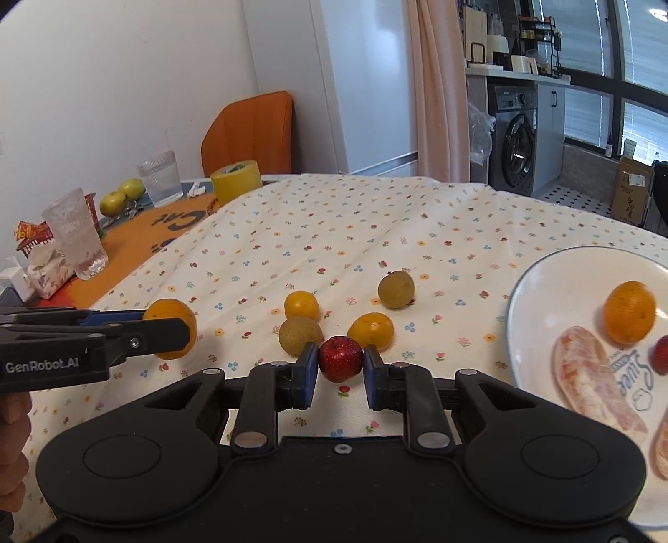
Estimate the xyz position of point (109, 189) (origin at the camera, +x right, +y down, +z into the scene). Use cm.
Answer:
(-89.2, -33.0, 90.8)

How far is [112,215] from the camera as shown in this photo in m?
0.565

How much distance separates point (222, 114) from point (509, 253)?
3.943 ft

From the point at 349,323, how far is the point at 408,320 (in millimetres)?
40

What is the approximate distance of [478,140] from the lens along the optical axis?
3.880ft

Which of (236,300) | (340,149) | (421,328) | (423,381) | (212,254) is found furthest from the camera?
(340,149)

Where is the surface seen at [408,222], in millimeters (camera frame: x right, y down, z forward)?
(64, -53, 297)

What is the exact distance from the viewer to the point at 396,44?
0.807 meters

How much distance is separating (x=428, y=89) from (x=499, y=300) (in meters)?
1.001

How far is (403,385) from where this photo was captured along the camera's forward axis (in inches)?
3.73

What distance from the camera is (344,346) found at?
0.533ft

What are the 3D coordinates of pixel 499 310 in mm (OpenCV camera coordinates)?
(111, 24, 201)

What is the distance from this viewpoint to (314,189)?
43.9cm

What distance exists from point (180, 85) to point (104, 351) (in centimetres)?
124.9

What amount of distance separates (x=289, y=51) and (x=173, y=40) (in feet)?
1.669

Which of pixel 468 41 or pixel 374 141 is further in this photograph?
pixel 468 41

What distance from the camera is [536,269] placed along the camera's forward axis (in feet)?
0.572

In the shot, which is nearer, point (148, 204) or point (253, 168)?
point (253, 168)

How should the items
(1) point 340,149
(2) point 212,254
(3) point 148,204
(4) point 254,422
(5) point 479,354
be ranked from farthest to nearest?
1. (1) point 340,149
2. (3) point 148,204
3. (2) point 212,254
4. (5) point 479,354
5. (4) point 254,422

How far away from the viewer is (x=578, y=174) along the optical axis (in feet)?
6.134

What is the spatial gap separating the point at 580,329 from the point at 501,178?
156.1 cm

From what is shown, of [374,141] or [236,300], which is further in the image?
[374,141]

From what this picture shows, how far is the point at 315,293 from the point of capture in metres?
0.246
